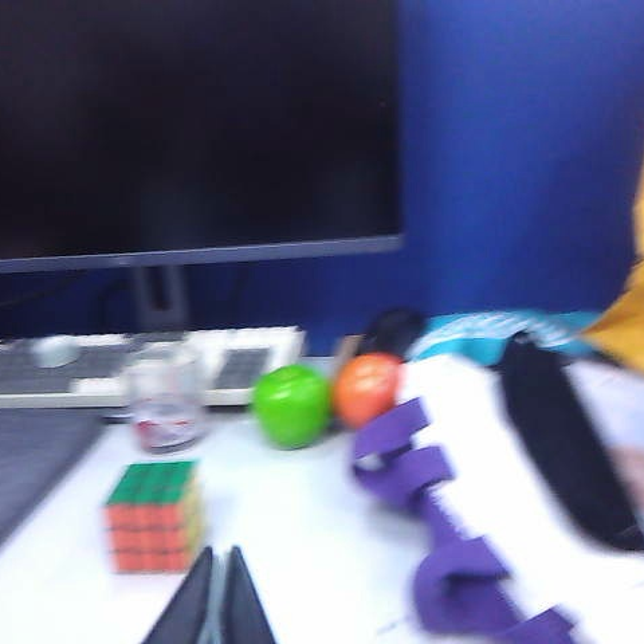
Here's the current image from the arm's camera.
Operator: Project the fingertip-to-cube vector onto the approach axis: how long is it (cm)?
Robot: 23 cm.
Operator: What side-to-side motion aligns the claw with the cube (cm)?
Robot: Just about 8 cm left.
